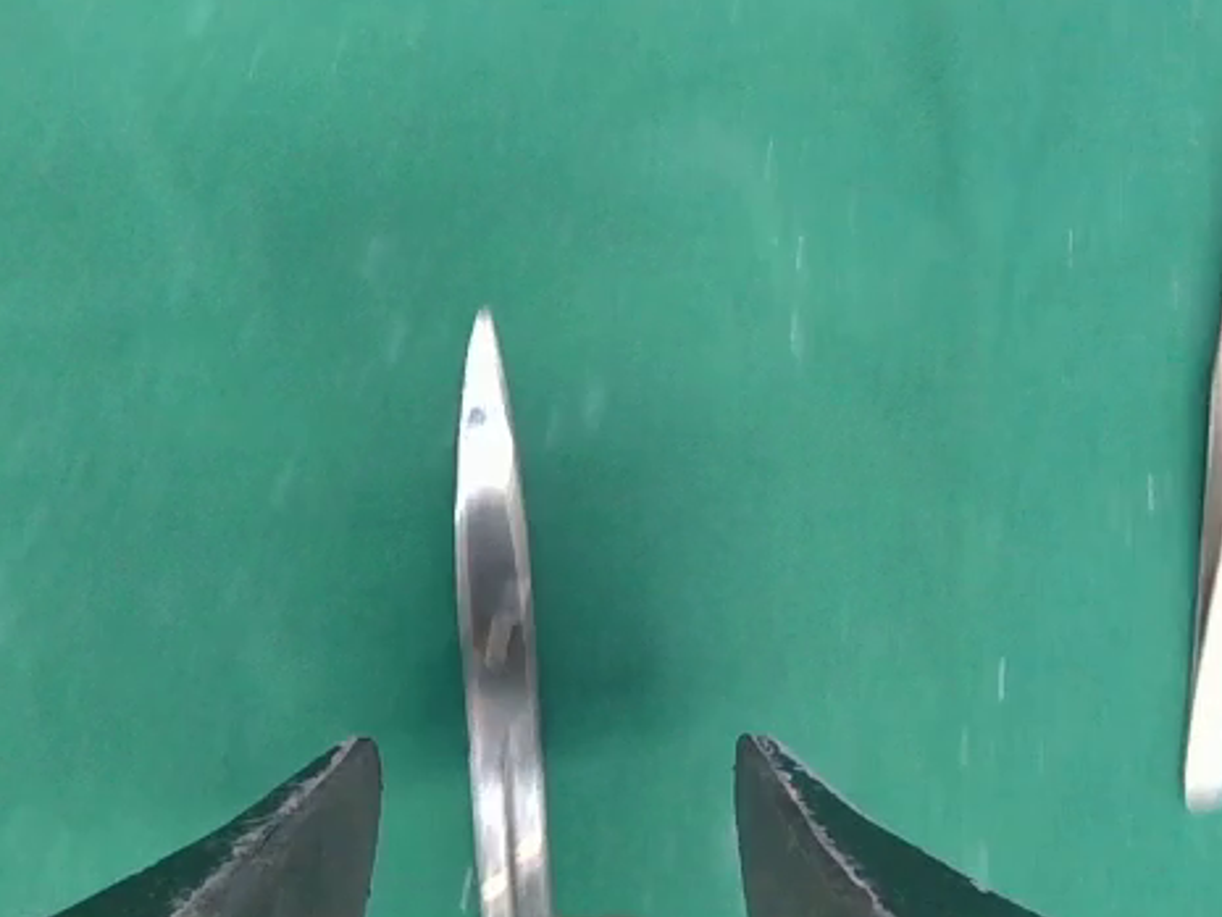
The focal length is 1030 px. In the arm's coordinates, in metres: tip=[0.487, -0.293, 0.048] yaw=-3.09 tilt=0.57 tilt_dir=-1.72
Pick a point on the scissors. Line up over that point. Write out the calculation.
Scissors: pixel (503, 679)
Spot straight below the gripper: (546, 685)
Gap right in the image ≈ -0.007 m
Gap up in the image ≈ 0.001 m
Image right, in the arm's axes = (cos(yaw), sin(yaw)) = (cos(-3.09), sin(-3.09)) = (-0.999, -0.052)
Image up, in the arm's axes = (-sin(yaw), cos(yaw)) = (0.052, -0.999)
Move = gap right · image right + gap up · image up = -0.007 · (-0.999, -0.052) + 0.001 · (0.052, -0.999) = (0.007, -0.001) m
Goal = tip + move = (0.487, -0.293) + (0.007, -0.001) = (0.494, -0.294) m
Length of the move = √(0.007² + (-0.001)²) = 0.007 m
Lined up to begin with (within 0.02 m)? 0.007 < 0.02, so yes
